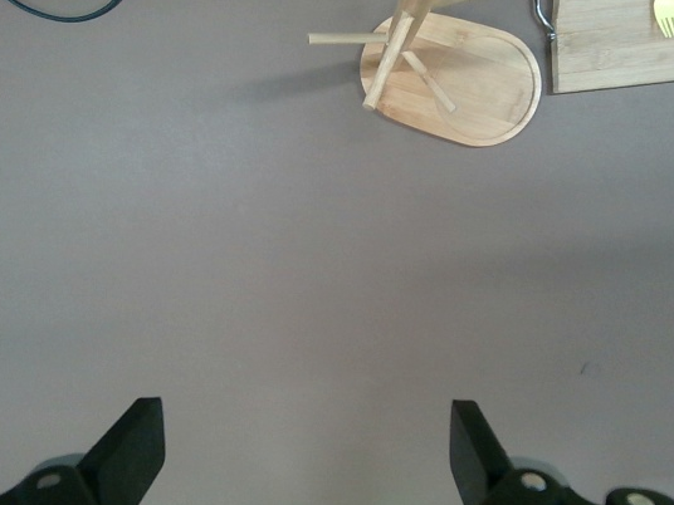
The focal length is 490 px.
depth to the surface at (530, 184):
60.4 centimetres
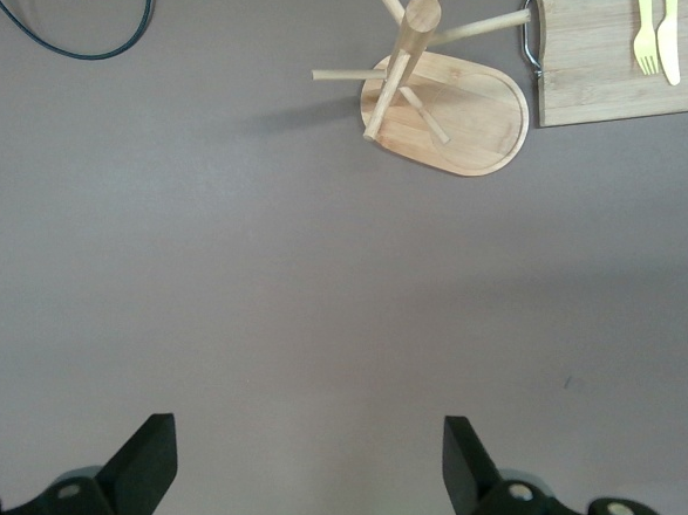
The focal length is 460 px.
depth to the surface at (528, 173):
60.6 centimetres
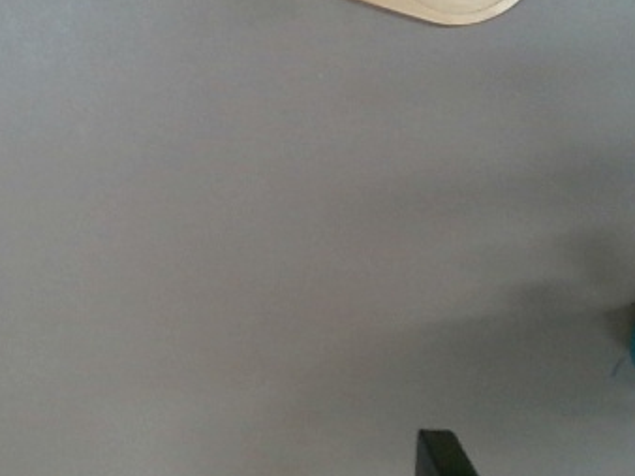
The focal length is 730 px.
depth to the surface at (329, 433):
65.9 centimetres
